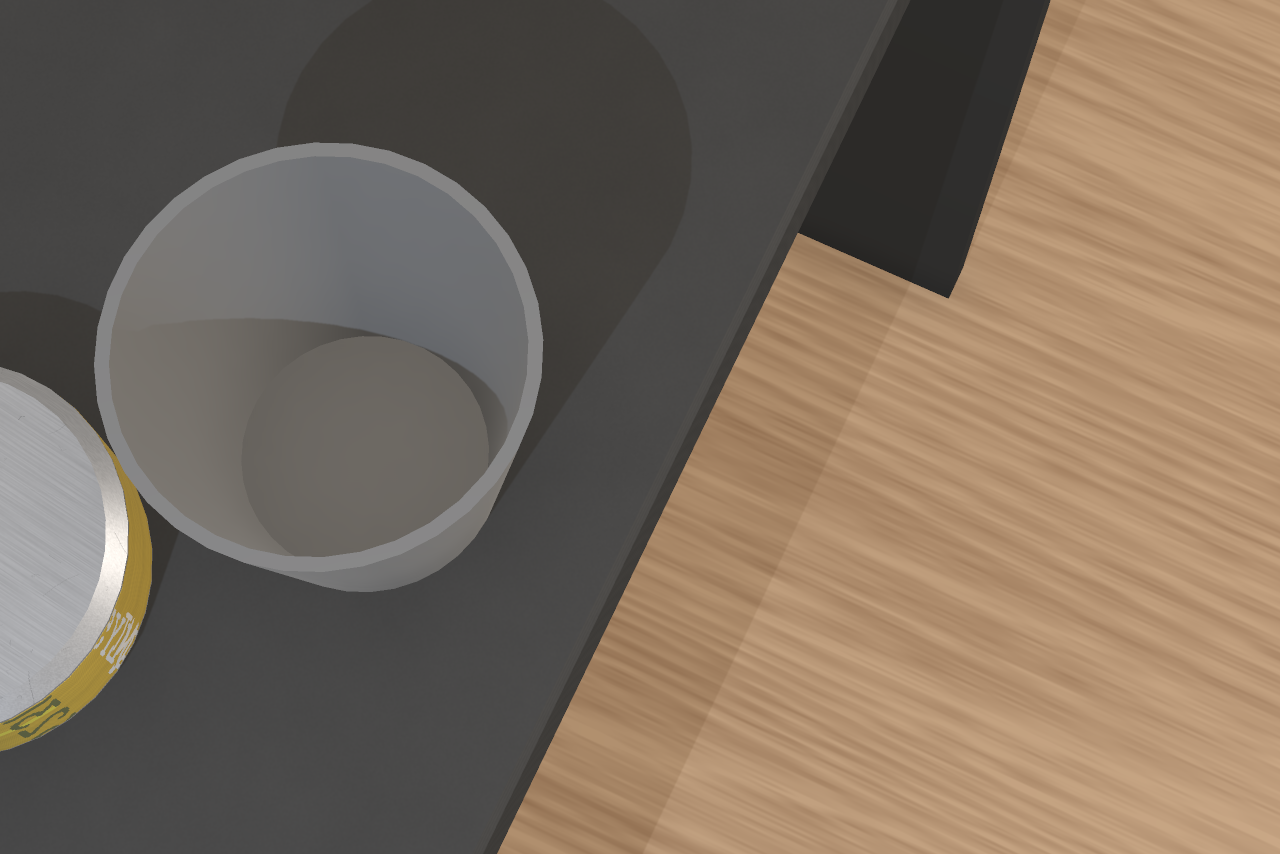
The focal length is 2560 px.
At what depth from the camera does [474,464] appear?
0.589 meters

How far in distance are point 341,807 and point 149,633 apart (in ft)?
0.197

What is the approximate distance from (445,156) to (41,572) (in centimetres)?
14.1

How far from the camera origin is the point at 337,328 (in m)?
0.593

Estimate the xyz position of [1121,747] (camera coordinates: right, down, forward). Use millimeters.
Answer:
(256, 171, 1361)

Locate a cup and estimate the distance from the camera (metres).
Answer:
(322, 364), 0.596 metres

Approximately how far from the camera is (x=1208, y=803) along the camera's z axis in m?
1.353

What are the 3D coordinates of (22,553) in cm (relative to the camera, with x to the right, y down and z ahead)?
(-13.4, 2.7, 55.3)

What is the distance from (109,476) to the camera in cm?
56.0

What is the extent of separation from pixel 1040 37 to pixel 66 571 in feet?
3.340

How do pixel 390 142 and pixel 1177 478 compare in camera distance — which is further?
pixel 1177 478

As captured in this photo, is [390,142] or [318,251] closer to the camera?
[318,251]

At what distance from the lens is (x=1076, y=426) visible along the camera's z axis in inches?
55.48

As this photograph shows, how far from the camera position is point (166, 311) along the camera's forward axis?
0.538 metres

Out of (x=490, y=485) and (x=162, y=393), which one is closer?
(x=490, y=485)

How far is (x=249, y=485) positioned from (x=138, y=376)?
2.58 inches

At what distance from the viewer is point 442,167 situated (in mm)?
613

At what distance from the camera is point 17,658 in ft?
1.795
